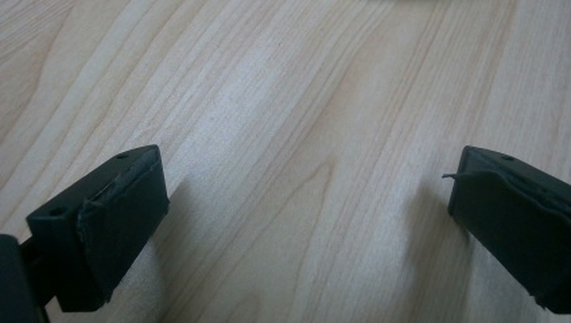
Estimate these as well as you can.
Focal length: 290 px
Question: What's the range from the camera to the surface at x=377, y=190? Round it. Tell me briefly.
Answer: Estimated at 10 cm.

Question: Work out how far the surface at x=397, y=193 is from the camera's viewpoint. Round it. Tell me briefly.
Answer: 10 cm, roughly.

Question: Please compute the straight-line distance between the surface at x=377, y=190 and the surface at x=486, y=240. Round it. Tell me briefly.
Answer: Around 3 cm, point to point.

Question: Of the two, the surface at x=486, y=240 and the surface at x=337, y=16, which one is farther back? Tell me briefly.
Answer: It would be the surface at x=337, y=16.

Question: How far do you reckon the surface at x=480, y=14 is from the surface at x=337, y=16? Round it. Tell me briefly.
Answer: The distance is about 6 cm.

